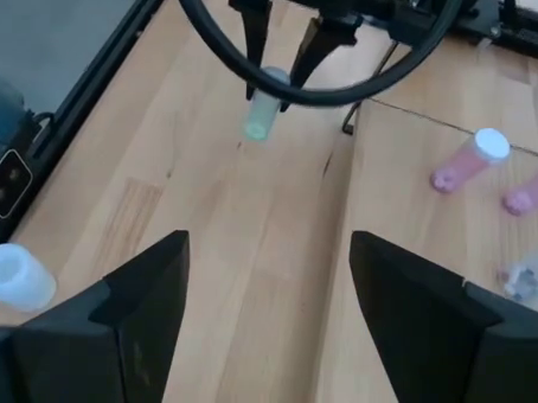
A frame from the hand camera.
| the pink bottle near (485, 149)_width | 0.9 inches |
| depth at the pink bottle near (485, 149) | 11.0 inches |
